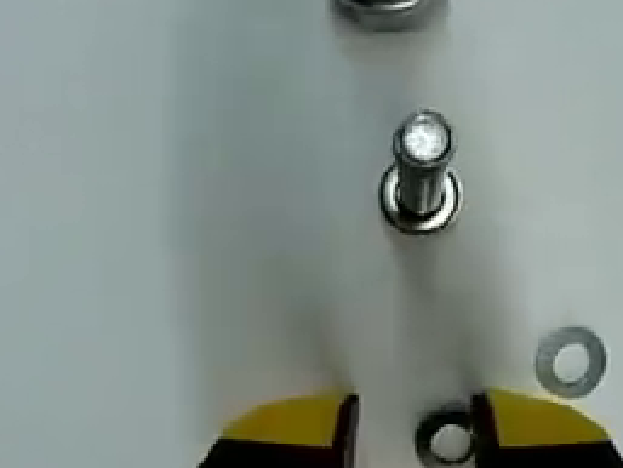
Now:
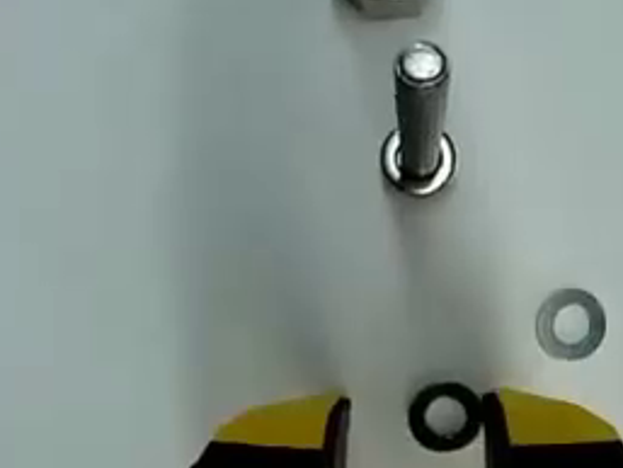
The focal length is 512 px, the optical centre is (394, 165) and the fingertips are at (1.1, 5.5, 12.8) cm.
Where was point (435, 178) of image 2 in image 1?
[437, 215]
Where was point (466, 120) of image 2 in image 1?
[471, 142]
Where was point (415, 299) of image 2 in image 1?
[416, 333]
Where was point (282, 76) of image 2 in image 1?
[275, 91]
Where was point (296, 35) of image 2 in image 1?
[292, 45]
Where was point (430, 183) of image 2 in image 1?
[431, 219]
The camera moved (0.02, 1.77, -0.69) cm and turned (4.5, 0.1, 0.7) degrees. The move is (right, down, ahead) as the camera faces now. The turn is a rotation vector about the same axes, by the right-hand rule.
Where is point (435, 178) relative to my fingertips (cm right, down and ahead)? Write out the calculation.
In image 1: (437, 215)
Lens distortion: small
Without the rotation = (437, 215) rotated by (-4.5, -0.1, -0.7) degrees = (437, 255)
Shift in y = 255 - 178 = 77 px
Pixels from centre = 255 - 165 = 90 px
Depth = (focal length * move down - pixels from centre * move ahead) / shift = (512 * 1.77 - 90 * (-0.69)) / 77 = (906.24 - (-62.1)) / 77 = 968.34 / 77 = 12.6 cm
Right of the camera = (x - centre x) * depth / focal length = (435 - 394) * 12.6 / 512 = 1.0 cm
Down from the camera = (y - centre y) * depth / focal length = (178 - 165) * 12.6 / 512 = 0.3 cm
Offset = (right, down, depth) - fingertips = (1.0, 0.3, 12.6) - (1.1, 5.5, 12.8) = (-0.1, -5.2, -0.2) cm
Would the fingertips close on that exact spot? no
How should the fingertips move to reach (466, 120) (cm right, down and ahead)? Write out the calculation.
In image 1: (471, 142)
Lens distortion: small
Without the rotation = (471, 142) rotated by (-4.5, -0.1, -0.7) degrees = (470, 181)
Shift in y = 181 - 120 = 61 px
Pixels from centre = 181 - 165 = 16 px
Depth = (focal length * move down - pixels from centre * move ahead) / shift = (512 * 1.77 - 16 * (-0.69)) / 61 = (906.24 - (-11.04)) / 61 = 917.28 / 61 = 15.0 cm
Right of the camera = (x - centre x) * depth / focal length = (466 - 394) * 15.0 / 512 = 2.1 cm
Down from the camera = (y - centre y) * depth / focal length = (120 - 165) * 15.0 / 512 = -1.3 cm
Offset = (right, down, depth) - fingertips = (2.1, -1.3, 15.0) - (1.1, 5.5, 12.8) = (1.0, -6.8, 2.2) cm
Would the fingertips close on that exact spot? no
